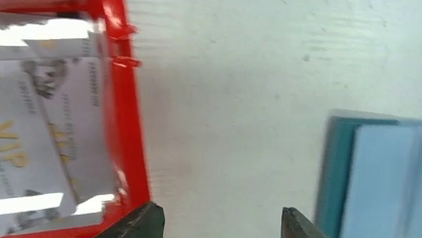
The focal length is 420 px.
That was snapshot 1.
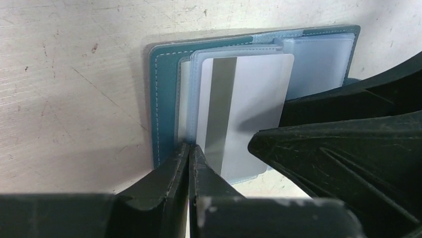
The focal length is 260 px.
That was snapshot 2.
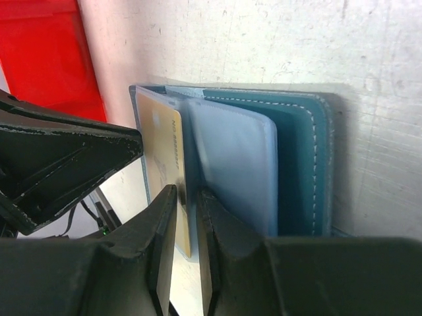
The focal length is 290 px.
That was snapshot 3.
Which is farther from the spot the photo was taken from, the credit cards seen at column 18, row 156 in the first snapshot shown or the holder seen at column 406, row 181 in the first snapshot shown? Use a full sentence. Of the two, the credit cards seen at column 18, row 156 in the first snapshot shown and the holder seen at column 406, row 181 in the first snapshot shown, the farther is the holder.
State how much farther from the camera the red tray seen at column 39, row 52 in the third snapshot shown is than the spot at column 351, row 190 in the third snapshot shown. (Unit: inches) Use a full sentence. The distance from the camera to the red tray seen at column 39, row 52 in the third snapshot shown exceeds that to the spot at column 351, row 190 in the third snapshot shown by 6.5 inches.
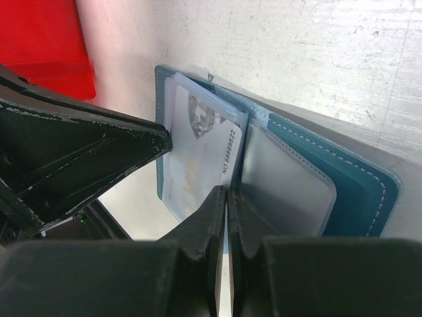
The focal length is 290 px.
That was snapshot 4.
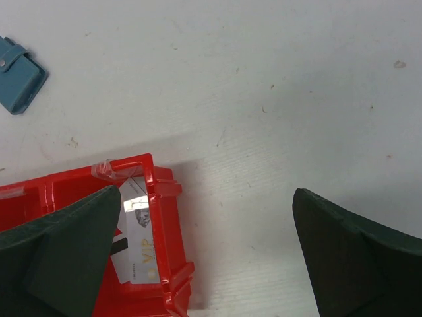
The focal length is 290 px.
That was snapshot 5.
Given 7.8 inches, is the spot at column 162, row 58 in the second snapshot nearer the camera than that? yes
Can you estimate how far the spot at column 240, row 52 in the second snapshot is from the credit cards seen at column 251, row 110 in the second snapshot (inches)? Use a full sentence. Measured point to point, the credit cards seen at column 251, row 110 in the second snapshot and the spot at column 240, row 52 in the second snapshot are 1.4 inches apart.
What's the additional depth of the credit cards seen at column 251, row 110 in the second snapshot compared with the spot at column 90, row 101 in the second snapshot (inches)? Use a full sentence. Depth-wise, the credit cards seen at column 251, row 110 in the second snapshot exceeds the spot at column 90, row 101 in the second snapshot by 1.6 inches.
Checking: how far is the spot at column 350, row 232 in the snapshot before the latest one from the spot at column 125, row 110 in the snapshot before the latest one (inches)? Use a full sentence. The distance of the spot at column 350, row 232 in the snapshot before the latest one from the spot at column 125, row 110 in the snapshot before the latest one is about 8.1 inches.
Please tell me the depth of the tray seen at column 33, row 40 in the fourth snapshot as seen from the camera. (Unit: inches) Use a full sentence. The z-distance from the camera to the tray seen at column 33, row 40 in the fourth snapshot is 9.7 inches.
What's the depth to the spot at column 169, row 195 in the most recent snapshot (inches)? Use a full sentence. The range from the camera to the spot at column 169, row 195 in the most recent snapshot is 11.6 inches.
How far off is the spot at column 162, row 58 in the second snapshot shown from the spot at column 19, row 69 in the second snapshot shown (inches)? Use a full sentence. The distance of the spot at column 19, row 69 in the second snapshot shown from the spot at column 162, row 58 in the second snapshot shown is about 2.3 inches.
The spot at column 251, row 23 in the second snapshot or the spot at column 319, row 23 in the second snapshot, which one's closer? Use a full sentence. The nearer to the camera, of the spot at column 319, row 23 in the second snapshot and the spot at column 251, row 23 in the second snapshot, is the spot at column 251, row 23 in the second snapshot.
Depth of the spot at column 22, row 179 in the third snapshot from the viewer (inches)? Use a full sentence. The spot at column 22, row 179 in the third snapshot appears at a camera distance of 6.1 inches.
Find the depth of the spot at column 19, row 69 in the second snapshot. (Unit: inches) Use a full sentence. The picture puts the spot at column 19, row 69 in the second snapshot at a depth of 3.7 inches.
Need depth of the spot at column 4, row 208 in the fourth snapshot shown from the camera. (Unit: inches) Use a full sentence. From the lens, the spot at column 4, row 208 in the fourth snapshot shown is about 5.5 inches away.
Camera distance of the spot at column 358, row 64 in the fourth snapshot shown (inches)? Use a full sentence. The spot at column 358, row 64 in the fourth snapshot shown is at a depth of 3.6 inches.
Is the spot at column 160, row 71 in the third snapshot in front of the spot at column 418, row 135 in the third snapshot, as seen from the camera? no
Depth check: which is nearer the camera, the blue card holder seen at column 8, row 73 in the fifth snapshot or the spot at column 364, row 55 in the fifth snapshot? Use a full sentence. Between the spot at column 364, row 55 in the fifth snapshot and the blue card holder seen at column 8, row 73 in the fifth snapshot, the nearer to the camera turns out to be the spot at column 364, row 55 in the fifth snapshot.
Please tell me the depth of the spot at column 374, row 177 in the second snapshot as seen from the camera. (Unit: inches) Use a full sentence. The distance between the lens and the spot at column 374, row 177 in the second snapshot is 4.9 inches.
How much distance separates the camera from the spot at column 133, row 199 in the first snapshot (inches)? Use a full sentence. The spot at column 133, row 199 in the first snapshot has a depth from the camera of 7.8 inches.
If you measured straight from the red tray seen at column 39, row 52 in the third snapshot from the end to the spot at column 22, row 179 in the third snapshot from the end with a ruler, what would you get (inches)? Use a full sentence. The actual distance between the red tray seen at column 39, row 52 in the third snapshot from the end and the spot at column 22, row 179 in the third snapshot from the end is close to 5.8 inches.
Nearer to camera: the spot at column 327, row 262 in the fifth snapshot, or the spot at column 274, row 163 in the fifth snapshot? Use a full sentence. Between the spot at column 327, row 262 in the fifth snapshot and the spot at column 274, row 163 in the fifth snapshot, the one more in the foreground is the spot at column 327, row 262 in the fifth snapshot.
